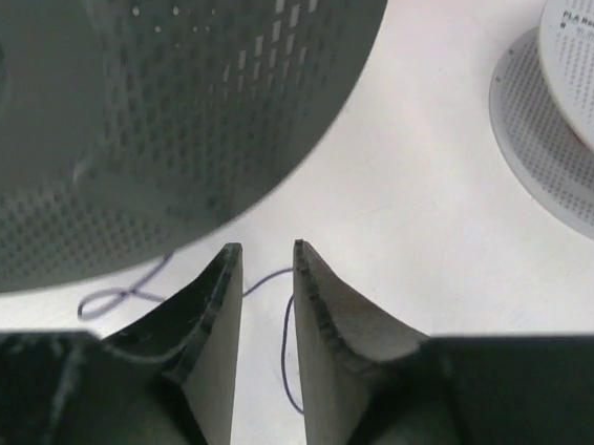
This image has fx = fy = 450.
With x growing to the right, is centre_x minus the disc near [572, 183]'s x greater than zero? no
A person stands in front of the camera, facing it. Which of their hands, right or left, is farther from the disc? right
